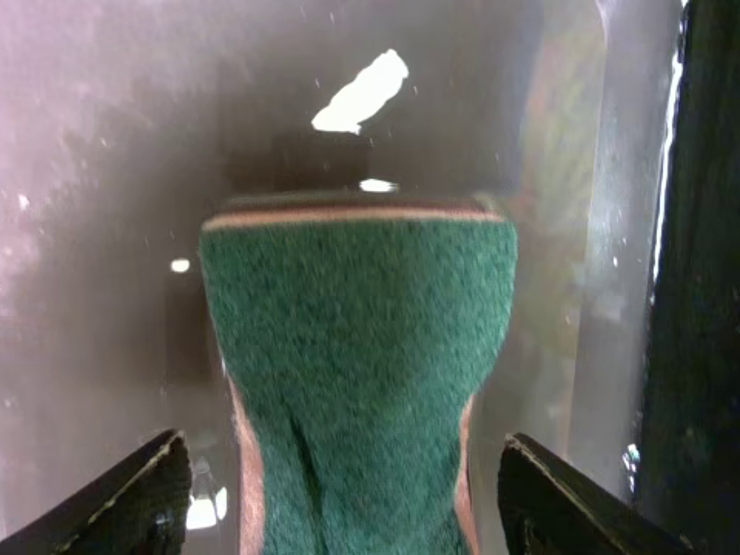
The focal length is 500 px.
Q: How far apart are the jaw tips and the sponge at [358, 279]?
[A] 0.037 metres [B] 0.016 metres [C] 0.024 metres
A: [A]
